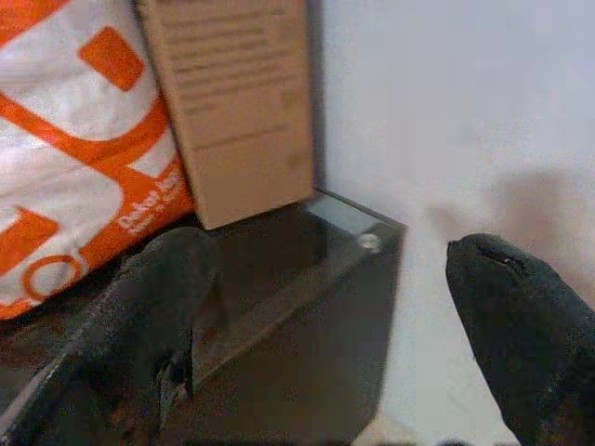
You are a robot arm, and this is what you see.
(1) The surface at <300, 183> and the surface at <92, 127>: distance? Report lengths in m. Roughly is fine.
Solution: 0.26 m
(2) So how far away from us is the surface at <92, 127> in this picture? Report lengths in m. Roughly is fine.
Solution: 0.37 m
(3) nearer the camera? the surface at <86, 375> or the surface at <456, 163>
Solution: the surface at <86, 375>
